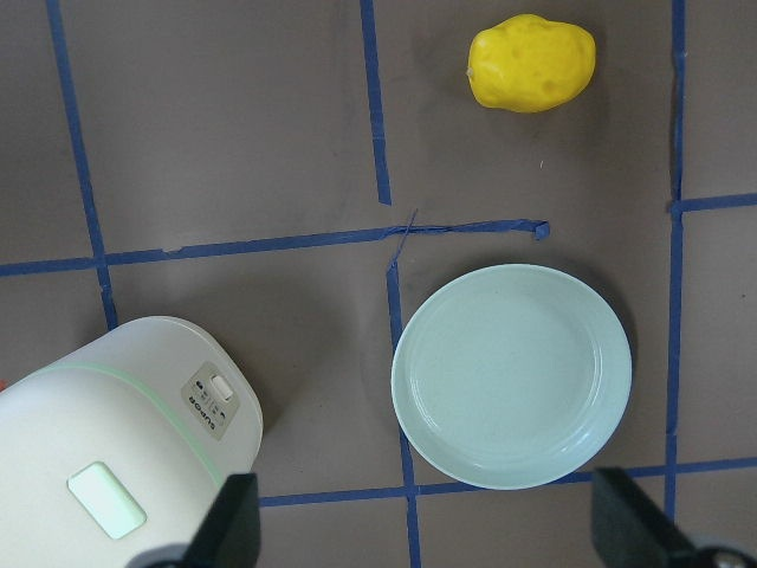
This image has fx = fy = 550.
measured fingertip distance to the button seen at (x=217, y=381) (cm): 28.2
